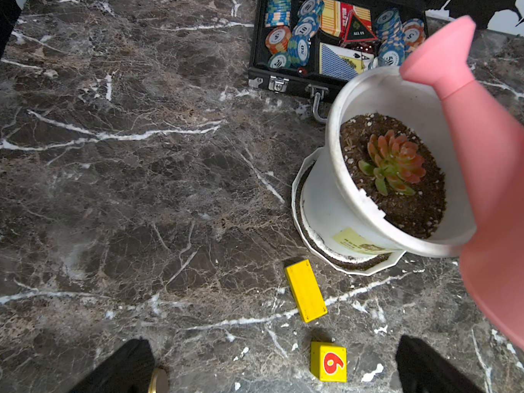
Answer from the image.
Operator: Going 33 cm along the direction the fingers point: short of the spiky orange-green succulent still? (yes/no)
Robot: no
Operator: how much do we translate the arm in the plane at right angles to the fingers to target the spiky orange-green succulent
Give it in centimetres. Leave out the unit. Positive means right and down.
Robot: [11.3, -1.8]
Operator: You're trying to reach the wide round white plastic pot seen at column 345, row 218. Move left or right?
Robot: right
Operator: How far does the TCP still need to travel forward to reach the level of the wide round white plastic pot? Give it in centimetres. Leave out the unit.
Robot: 13.9
